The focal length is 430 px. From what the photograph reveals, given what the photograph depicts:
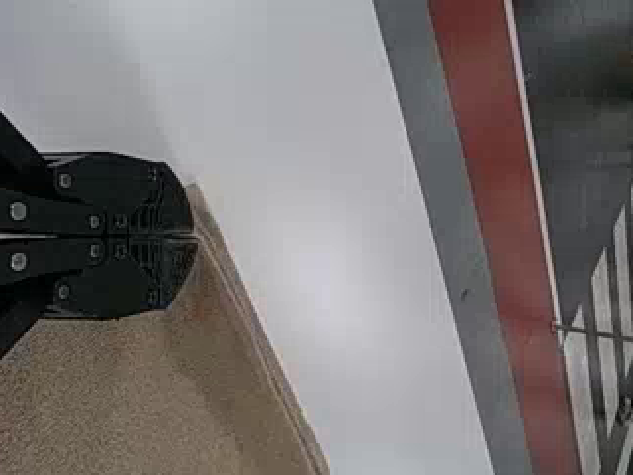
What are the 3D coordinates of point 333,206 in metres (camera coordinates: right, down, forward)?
(0.014, -0.025, 0.356)

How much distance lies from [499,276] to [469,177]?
2.240 feet

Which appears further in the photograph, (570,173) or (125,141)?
(570,173)

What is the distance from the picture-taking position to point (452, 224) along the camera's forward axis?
2064 mm

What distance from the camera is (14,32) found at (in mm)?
212

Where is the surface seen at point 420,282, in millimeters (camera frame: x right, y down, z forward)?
(109, 46, 443)

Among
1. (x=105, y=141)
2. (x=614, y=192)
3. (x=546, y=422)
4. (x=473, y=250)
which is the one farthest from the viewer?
(x=614, y=192)

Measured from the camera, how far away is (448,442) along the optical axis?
1.640 feet

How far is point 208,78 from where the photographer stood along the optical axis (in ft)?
0.909

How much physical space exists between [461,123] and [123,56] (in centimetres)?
208.2

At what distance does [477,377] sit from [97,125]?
8.107ft

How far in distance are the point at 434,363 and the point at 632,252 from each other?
6360 mm

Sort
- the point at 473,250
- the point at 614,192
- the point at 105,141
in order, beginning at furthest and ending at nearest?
the point at 614,192, the point at 473,250, the point at 105,141

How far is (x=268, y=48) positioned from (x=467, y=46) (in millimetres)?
2145

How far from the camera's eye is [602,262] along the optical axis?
429.7 centimetres

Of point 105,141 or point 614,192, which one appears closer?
point 105,141

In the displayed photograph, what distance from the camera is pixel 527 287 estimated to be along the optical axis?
281.4cm

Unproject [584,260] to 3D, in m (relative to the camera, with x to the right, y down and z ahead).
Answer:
(2.477, 0.210, 3.814)

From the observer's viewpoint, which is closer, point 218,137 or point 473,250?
point 218,137

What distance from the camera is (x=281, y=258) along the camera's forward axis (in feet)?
1.065

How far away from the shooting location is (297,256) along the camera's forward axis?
33.5 cm

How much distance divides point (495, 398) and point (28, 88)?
9.189 ft

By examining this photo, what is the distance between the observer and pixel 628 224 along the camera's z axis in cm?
512.3
